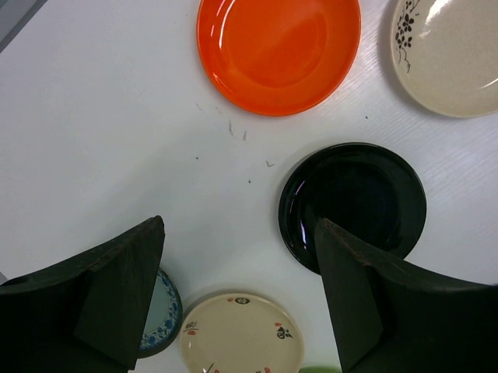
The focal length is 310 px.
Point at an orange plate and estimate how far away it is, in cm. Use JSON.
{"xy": [275, 56], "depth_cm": 29.7}
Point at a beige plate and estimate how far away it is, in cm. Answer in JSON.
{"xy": [234, 333], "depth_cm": 37.9}
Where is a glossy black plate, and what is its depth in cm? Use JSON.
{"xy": [359, 186], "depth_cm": 32.1}
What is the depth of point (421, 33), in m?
0.28
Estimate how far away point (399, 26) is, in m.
0.28
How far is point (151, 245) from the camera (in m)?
0.13
